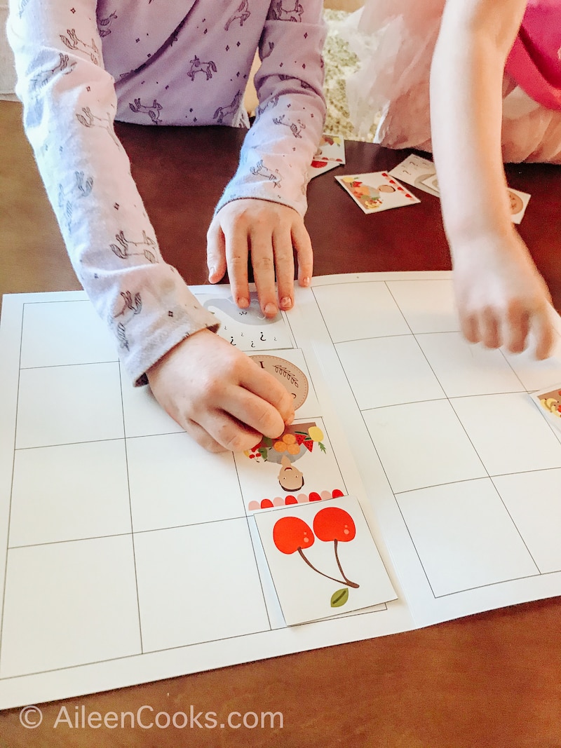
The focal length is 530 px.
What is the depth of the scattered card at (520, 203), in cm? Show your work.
Opposite edges: (515, 189), (515, 224)
Physical size ≈ 4.7 cm
Apparent size = 224 - 189 = 35 px
Depth = focal length × physical size / apparent size = 530 × 4.7 / 35 = 71.2 cm
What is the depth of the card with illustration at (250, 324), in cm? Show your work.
Opposite edges: (206, 291), (285, 349)
Physical size ≈ 9.4 cm
Apparent size = √((285 - 206)² + (349 - 291)²) = 98 px
Depth = focal length × physical size / apparent size = 530 × 9.4 / 98 = 50.8 cm
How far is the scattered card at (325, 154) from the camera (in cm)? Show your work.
Opposite edges: (324, 134), (324, 173)
Physical size ≈ 5.4 cm
Apparent size = 173 - 134 = 39 px
Depth = focal length × physical size / apparent size = 530 × 5.4 / 39 = 73.4 cm
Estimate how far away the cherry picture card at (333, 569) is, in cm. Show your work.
Opposite edges: (308, 502), (342, 614)
Physical size ≈ 7.8 cm
Apparent size = √((342 - 308)² + (614 - 502)²) = 117 px
Depth = focal length × physical size / apparent size = 530 × 7.8 / 117 = 35.3 cm
